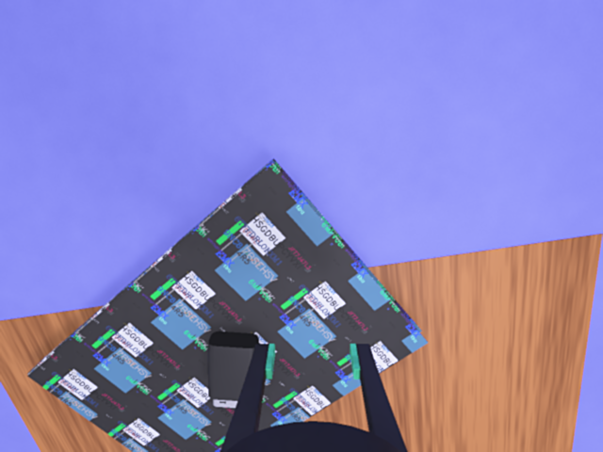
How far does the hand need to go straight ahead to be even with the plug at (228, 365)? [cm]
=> Something like 3 cm.
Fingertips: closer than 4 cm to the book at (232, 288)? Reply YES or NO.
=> NO
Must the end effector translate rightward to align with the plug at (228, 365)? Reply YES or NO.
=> NO
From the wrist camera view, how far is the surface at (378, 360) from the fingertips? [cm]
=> 7 cm, roughly.
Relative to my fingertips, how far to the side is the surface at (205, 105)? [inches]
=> Should be 2 in left.
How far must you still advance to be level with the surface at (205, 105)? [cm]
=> Around 6 cm to go.
